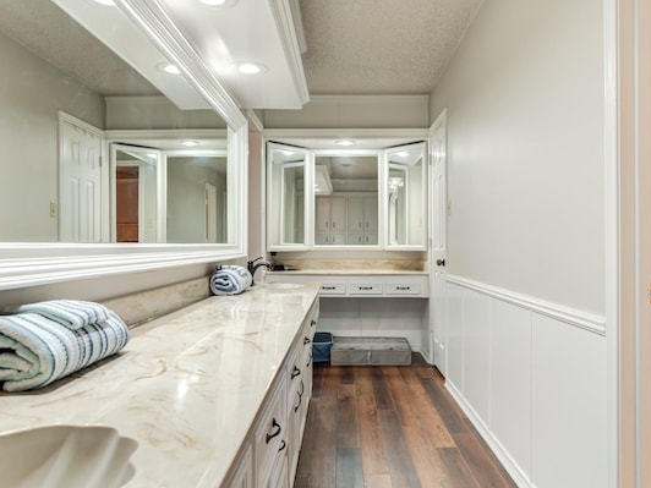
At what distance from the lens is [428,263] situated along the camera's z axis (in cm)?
348

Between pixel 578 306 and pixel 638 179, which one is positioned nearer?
pixel 638 179

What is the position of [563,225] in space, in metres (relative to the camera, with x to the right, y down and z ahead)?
(0.88, -0.07, 1.30)

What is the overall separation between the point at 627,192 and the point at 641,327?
0.40 meters

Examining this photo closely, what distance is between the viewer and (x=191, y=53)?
5.69ft

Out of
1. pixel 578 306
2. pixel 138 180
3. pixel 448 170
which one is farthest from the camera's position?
pixel 448 170

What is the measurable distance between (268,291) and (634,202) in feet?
6.00

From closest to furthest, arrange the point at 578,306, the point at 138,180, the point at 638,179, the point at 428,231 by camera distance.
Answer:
the point at 638,179 < the point at 578,306 < the point at 138,180 < the point at 428,231

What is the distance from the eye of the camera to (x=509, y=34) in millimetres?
1763

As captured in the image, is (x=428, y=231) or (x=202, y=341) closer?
(x=202, y=341)

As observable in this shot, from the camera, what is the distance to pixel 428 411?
2.43m

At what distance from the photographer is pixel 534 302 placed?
148 cm

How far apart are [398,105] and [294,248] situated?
1.80 meters

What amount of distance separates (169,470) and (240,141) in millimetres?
2428

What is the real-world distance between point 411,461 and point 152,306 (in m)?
1.49

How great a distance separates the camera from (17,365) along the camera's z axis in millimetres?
757

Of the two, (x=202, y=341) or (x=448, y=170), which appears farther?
(x=448, y=170)

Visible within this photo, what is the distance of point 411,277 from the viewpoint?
11.4 ft

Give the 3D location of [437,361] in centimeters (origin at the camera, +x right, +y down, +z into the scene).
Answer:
(100, 105, 322)

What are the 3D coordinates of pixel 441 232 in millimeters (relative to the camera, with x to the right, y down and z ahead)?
(979, -94, 3025)

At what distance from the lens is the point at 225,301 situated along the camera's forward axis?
1890 mm

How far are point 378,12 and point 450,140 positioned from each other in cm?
104

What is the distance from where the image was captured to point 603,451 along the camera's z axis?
1103mm
